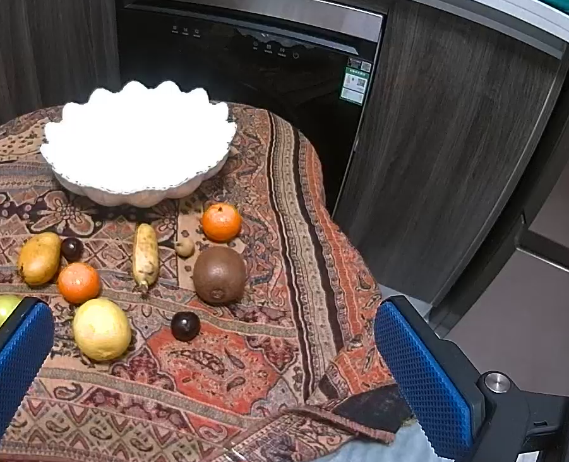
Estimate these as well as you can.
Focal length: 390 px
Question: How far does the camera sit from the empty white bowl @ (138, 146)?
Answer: 0.574 m

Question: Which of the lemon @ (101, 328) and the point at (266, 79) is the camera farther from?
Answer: The point at (266, 79)

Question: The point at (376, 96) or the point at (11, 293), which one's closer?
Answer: The point at (11, 293)

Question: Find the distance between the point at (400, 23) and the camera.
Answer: 0.561 m

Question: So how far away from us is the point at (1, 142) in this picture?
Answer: 0.535 m

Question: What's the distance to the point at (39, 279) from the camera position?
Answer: 0.361 m

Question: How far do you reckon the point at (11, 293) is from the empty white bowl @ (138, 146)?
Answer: 0.312 m

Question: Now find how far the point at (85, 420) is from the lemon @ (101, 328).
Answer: 0.094 m

